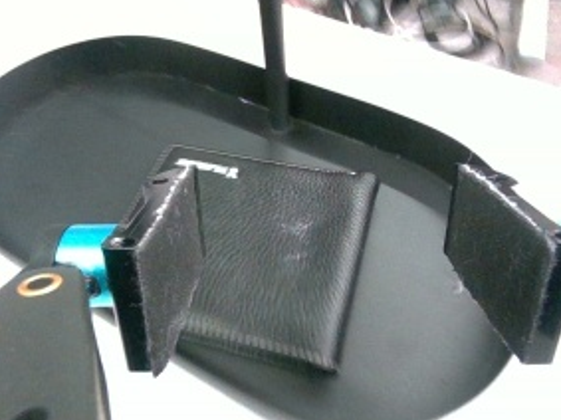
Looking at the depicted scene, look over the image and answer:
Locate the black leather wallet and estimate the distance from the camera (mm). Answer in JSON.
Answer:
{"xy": [278, 266], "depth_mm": 184}

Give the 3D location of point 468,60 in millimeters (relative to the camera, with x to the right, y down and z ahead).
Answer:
(595, -472, 1348)

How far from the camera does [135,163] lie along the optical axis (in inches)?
9.59

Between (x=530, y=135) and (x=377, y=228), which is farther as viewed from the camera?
(x=530, y=135)

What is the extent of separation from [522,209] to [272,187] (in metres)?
0.138

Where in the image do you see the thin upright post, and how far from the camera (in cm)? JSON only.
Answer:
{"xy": [272, 50], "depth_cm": 20.8}

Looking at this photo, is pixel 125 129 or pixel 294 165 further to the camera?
pixel 125 129

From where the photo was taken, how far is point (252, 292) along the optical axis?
0.585 feet

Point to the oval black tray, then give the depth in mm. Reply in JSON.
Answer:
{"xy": [20, 139], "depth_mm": 257}

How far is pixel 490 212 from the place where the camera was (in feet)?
0.302

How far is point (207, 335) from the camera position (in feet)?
0.554

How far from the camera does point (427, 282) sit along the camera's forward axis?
192mm

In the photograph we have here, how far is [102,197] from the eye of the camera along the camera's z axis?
0.230m

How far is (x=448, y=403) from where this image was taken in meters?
0.162

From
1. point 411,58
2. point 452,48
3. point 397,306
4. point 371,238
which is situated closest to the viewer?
point 397,306

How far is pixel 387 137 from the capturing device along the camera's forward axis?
8.91 inches

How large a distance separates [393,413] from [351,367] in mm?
22

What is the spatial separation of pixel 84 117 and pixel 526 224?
257mm

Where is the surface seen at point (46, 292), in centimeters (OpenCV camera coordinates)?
(-3.6, 1.3, 6.7)

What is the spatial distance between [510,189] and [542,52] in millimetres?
1460
